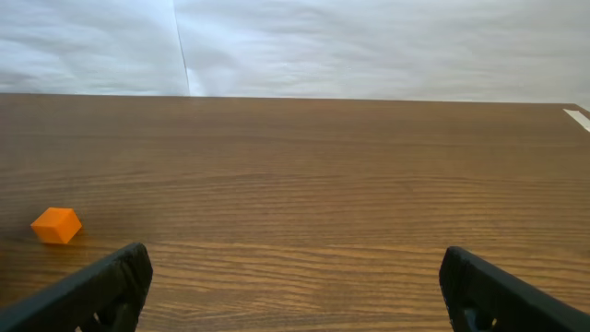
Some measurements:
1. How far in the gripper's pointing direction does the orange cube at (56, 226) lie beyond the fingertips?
approx. 13.4 centimeters
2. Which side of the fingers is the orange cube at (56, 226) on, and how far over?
left 24.8 centimeters
